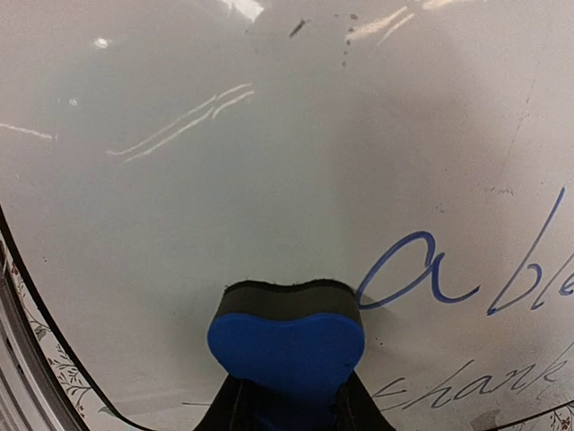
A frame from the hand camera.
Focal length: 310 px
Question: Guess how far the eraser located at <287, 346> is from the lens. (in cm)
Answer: It's 7.0 centimetres away.

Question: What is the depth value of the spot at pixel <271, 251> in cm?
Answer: Close to 7.9 centimetres.

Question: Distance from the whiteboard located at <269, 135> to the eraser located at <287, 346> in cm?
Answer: Close to 5.0 centimetres.

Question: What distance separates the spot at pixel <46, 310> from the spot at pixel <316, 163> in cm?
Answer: Close to 11.8 centimetres.

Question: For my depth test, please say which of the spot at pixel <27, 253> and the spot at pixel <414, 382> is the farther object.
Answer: The spot at pixel <414, 382> is further.

